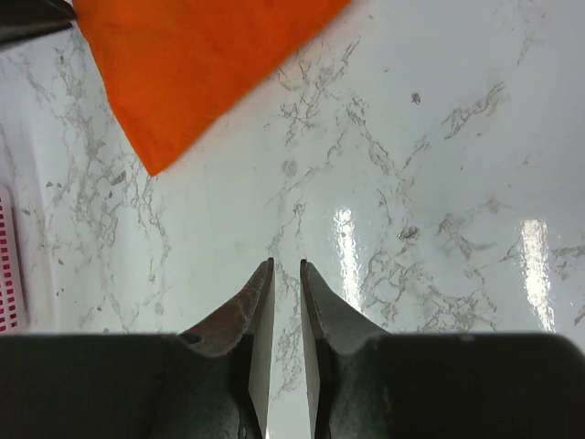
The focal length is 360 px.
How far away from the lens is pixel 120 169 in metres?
0.353

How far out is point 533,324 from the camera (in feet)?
0.652

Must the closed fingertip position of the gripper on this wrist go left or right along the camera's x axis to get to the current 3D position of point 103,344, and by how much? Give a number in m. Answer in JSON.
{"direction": "left", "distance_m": 0.016}

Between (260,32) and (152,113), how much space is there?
11.8cm

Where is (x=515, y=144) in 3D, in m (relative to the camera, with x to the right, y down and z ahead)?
(0.124, -0.042, 0.195)

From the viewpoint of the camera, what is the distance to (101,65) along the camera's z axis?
32.4 centimetres

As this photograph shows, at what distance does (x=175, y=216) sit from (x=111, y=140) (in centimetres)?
11.2

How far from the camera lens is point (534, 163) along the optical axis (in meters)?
0.192

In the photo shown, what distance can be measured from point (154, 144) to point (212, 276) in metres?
0.125

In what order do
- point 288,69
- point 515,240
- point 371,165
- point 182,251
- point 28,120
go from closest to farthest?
point 515,240 < point 371,165 < point 288,69 < point 182,251 < point 28,120

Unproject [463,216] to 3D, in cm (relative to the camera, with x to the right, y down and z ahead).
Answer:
(10.3, -0.2, 21.1)

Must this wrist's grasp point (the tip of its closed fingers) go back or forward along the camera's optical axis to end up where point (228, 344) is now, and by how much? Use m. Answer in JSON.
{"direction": "back", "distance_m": 0.079}

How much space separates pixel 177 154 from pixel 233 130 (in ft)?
0.198

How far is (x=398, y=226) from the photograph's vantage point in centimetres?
22.9

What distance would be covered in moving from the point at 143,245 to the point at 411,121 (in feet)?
0.870

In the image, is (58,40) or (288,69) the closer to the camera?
(288,69)

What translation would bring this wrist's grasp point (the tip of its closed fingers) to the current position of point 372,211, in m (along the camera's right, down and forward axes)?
(0.056, -0.027, 0.088)

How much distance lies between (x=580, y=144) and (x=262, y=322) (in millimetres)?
193

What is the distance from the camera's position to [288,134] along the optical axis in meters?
0.261

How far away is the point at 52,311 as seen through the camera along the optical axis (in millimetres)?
437

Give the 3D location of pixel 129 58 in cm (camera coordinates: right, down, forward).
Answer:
(-13.8, -13.9, 30.3)

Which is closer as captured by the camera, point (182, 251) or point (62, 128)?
point (182, 251)

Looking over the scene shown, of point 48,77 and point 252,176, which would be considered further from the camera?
point 48,77

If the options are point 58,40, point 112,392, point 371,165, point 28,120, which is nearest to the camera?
point 112,392

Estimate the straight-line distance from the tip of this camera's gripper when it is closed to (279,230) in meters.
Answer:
0.124

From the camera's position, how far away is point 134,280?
1.171 ft

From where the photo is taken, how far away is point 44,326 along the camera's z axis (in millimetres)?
448
